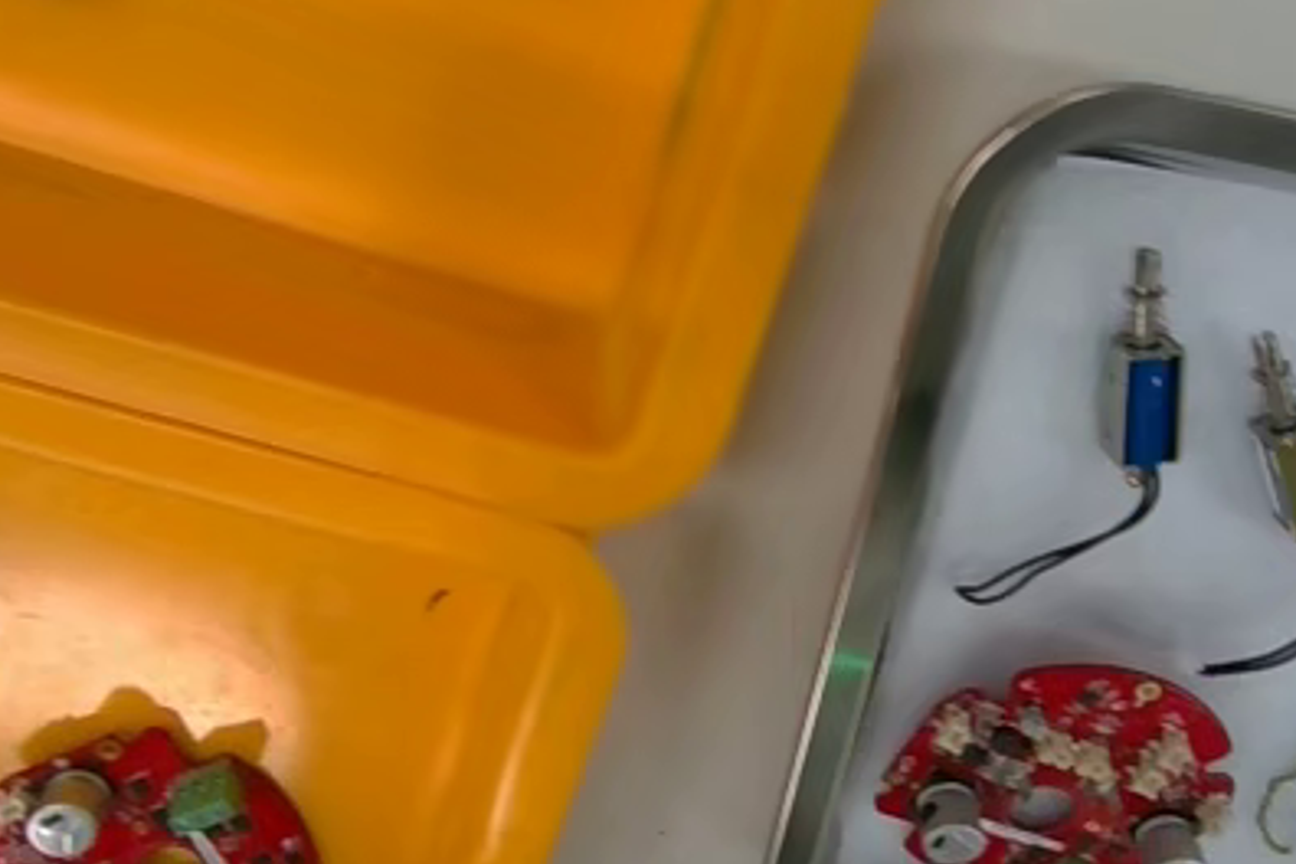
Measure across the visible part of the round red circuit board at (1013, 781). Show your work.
True size ≈ 9.0 cm
Opposite edges: (880, 789), (1217, 769)
Apparent size = √((1217 − 880)² + (789 − 769)²) = 338 px
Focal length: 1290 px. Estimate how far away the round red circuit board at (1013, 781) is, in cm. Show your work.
Distance from the camera = focal length × true size ÷ apparent size = 1290 × 9.0 ÷ 338 = 34.3 cm
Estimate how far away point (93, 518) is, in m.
0.312
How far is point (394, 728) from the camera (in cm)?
34.2
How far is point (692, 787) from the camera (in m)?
0.357
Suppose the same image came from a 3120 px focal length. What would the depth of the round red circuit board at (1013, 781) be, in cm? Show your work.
Distance from the camera = focal length × true size ÷ apparent size = 3120 × 9.0 ÷ 338 = 83.1 cm
